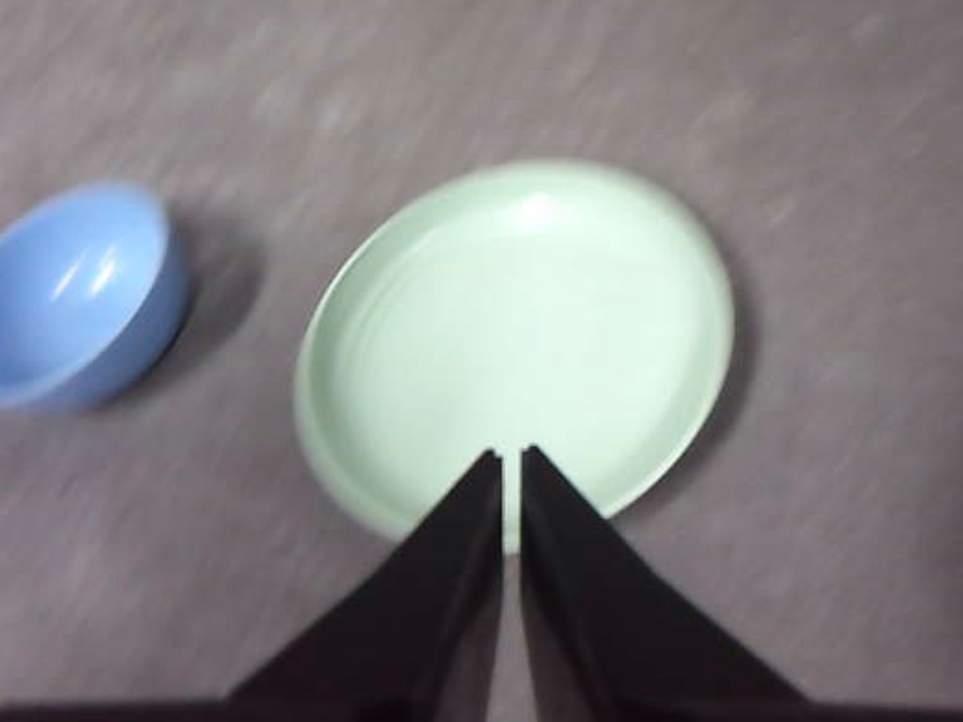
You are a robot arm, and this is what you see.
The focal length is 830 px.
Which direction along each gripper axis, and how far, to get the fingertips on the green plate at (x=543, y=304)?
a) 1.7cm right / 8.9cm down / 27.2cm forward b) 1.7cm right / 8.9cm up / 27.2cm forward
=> a)
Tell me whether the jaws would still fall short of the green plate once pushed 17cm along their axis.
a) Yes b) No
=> a)
